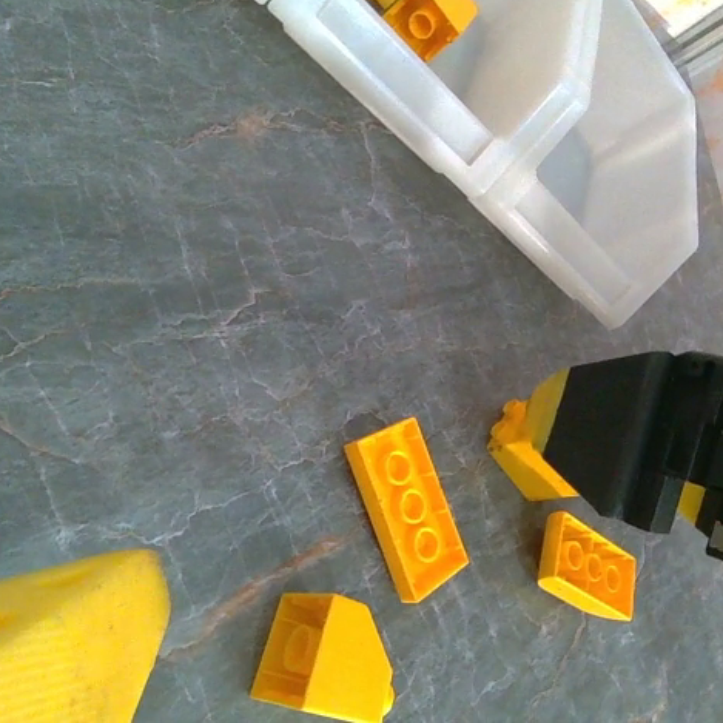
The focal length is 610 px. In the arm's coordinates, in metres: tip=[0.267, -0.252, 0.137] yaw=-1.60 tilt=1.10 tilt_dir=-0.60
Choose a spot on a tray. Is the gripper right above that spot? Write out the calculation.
Tray: pixel (612, 216)
Going straight down, the gripper lands at: (148, 593)
Gap right in the image ≈ 0.239 m
Gap up in the image ≈ 0.233 m
Image right, in the arm's axes = (cos(yaw), sin(yaw)) = (cos(-1.60), sin(-1.60)) = (-0.029, -1.000)
Image up, in the arm's axes = (-sin(yaw), cos(yaw)) = (1.000, -0.029)
Move = gap right × image right + gap up × image up = 0.239 × (-0.029, -1.000) + 0.233 × (1.000, -0.029) = (0.226, -0.246) m
New position = tip + move = (0.267, -0.252) + (0.226, -0.246) = (0.493, -0.498) m
Length of the move = √(0.226² + (-0.246)²) = 0.334 m
Lined up (within 0.02 m)? 0.334 ≥ 0.02, so no
